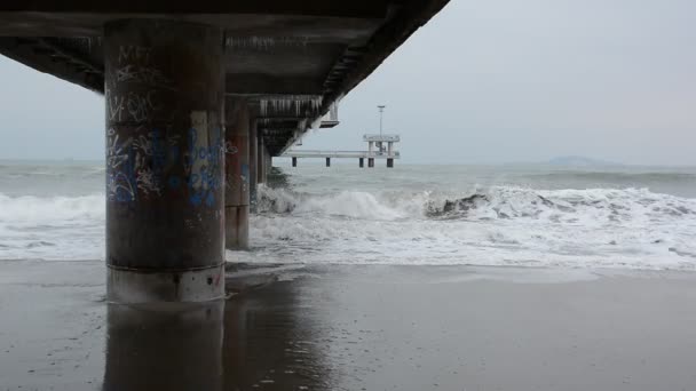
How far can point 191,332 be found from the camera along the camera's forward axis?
606 centimetres

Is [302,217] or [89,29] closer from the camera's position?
[89,29]

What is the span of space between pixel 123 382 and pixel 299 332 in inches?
75.0

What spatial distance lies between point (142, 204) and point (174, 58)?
1.58 m

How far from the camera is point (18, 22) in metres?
7.09

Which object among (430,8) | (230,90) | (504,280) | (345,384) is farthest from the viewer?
(230,90)

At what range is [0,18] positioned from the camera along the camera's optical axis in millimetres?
6898

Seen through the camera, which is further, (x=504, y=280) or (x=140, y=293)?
(x=504, y=280)

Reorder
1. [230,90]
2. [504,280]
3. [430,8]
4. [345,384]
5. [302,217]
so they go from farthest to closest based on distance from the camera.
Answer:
[302,217] → [230,90] → [504,280] → [430,8] → [345,384]

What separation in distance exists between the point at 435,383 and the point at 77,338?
3172 millimetres

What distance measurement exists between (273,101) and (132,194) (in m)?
11.3

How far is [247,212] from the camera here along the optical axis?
48.6 ft

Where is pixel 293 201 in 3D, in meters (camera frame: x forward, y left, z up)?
(29.67, 2.44, -0.28)

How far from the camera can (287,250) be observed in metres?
13.5

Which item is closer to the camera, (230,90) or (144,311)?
(144,311)

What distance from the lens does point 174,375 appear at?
481cm

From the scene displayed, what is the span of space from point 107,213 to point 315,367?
3.59 m

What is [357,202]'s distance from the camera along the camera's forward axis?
2991 cm

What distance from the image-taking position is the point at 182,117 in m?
7.02

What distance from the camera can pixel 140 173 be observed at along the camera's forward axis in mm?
7020

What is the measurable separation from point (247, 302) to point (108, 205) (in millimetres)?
1891

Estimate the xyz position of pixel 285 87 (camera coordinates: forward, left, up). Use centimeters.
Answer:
(1366, 129, 224)

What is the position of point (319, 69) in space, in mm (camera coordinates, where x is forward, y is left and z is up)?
(12219, 519, 2341)
